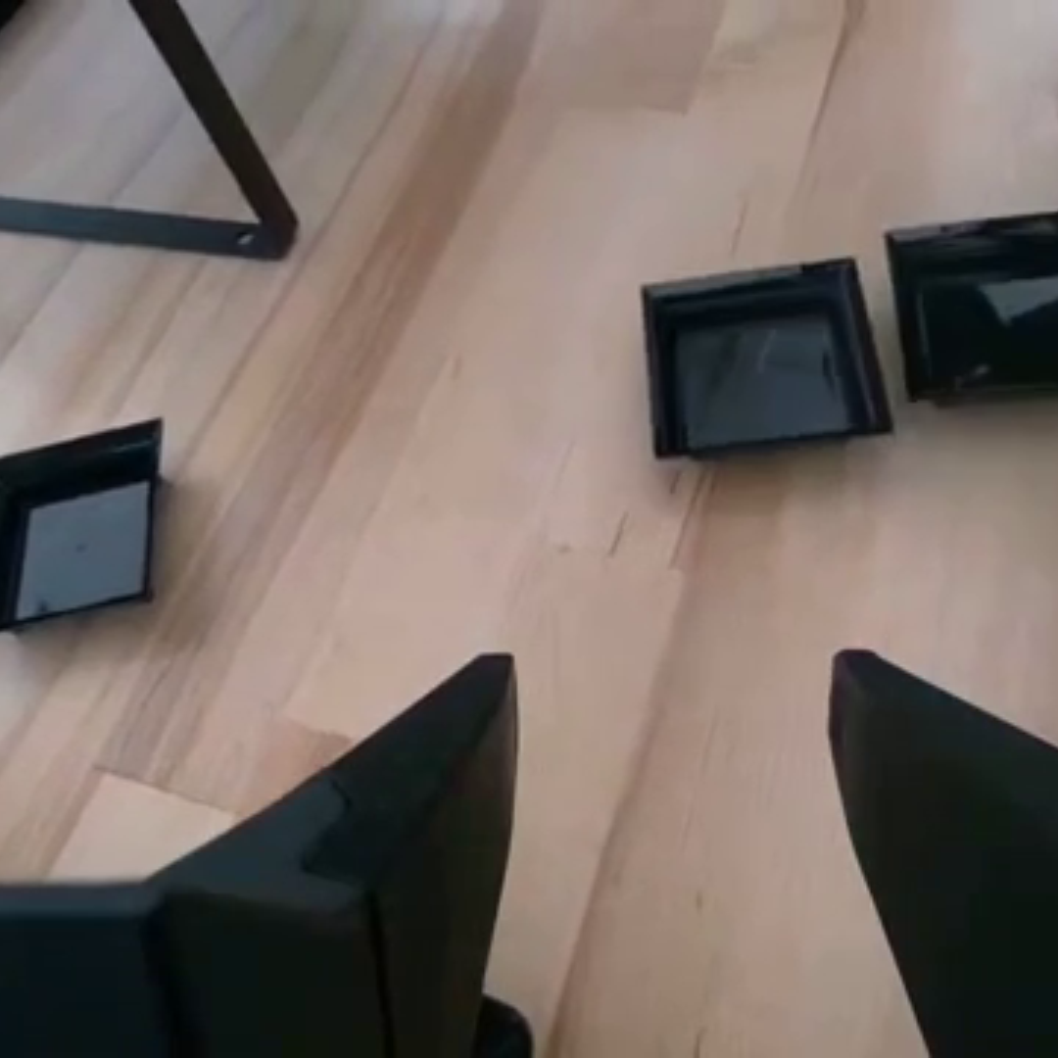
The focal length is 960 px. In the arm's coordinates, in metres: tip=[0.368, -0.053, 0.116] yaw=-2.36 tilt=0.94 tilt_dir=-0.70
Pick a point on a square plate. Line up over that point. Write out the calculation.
Square plate: pixel (1015, 295)
Spot straight below the gripper: (710, 927)
Offset right in the picture: about 0.097 m
Offset up in the picture: about 0.160 m
Picture right, in the arm's axes = (cos(yaw), sin(yaw)) = (cos(-2.36), sin(-2.36)) = (-0.710, -0.704)
Picture up, in the arm's axes = (-sin(yaw), cos(yaw)) = (0.704, -0.710)
Move = offset right * picture right + offset up * picture up = 0.097 * (-0.710, -0.704) + 0.160 * (0.704, -0.710) = (0.044, -0.182) m
Goal = tip + move = (0.368, -0.053) + (0.044, -0.182) = (0.412, -0.235) m
Length of the move = sqrt(0.044^2 + (-0.182)^2) = 0.187 m
Lined up before the move (within 0.02 m)? 0.187 >= 0.02, so no
